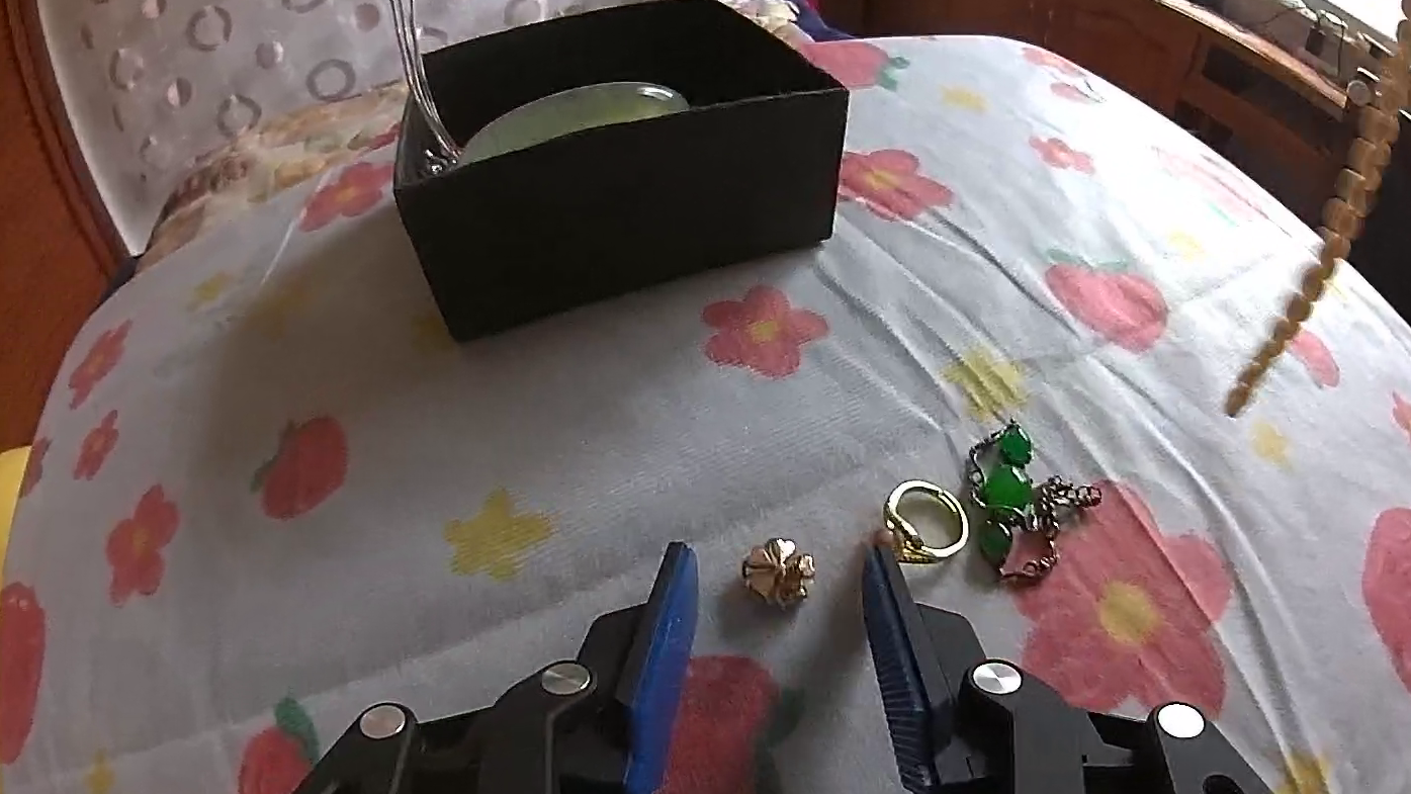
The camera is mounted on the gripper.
Which way across the photo must the small gold flower charm be dragged so that it reaches the black box at [566, 222]? Answer right or left.
Answer: left
if the fingers only open to 2.9 cm, is the small gold flower charm narrow enough for them?
Answer: Yep
Is the small gold flower charm down or up from the black box at [566, 222] as it appears in the image?
Answer: down
